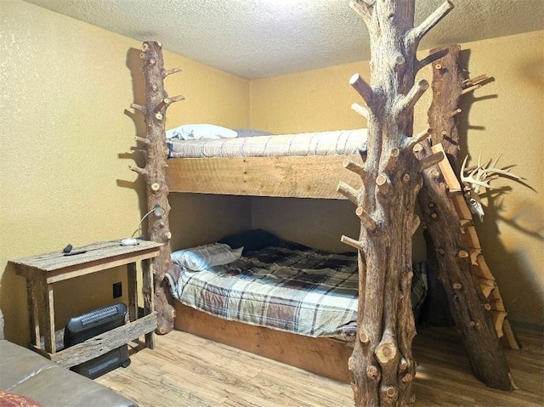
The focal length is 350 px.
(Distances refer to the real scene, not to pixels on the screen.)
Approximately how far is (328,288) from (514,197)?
1.73 m

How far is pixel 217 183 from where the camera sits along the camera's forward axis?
2.53 meters

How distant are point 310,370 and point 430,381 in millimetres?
718

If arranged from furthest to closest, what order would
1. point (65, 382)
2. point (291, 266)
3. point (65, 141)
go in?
point (291, 266) → point (65, 141) → point (65, 382)

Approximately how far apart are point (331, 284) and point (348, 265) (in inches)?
23.2

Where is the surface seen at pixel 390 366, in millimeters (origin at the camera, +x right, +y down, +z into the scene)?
(556, 765, 1629)

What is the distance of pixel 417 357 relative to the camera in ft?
7.86

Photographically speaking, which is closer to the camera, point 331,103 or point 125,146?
point 125,146

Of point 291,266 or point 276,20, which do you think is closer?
point 276,20

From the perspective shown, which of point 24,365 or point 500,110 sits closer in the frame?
point 24,365

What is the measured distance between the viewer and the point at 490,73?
2828mm

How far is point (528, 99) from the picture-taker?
2.71m

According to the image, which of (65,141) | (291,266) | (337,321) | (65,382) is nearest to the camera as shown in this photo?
(65,382)

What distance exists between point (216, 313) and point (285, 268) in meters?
0.77

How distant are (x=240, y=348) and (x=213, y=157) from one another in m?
1.39

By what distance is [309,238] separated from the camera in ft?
12.4

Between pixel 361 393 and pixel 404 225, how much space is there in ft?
2.81

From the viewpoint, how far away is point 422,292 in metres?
2.68

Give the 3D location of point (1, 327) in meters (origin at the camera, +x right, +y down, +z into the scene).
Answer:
(-1.45, 0.66, 1.86)

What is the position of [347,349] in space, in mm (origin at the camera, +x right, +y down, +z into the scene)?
(441, 858, 2039)

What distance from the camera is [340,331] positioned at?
1.99 meters

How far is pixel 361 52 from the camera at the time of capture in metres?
3.12

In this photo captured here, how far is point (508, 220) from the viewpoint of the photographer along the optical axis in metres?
2.84
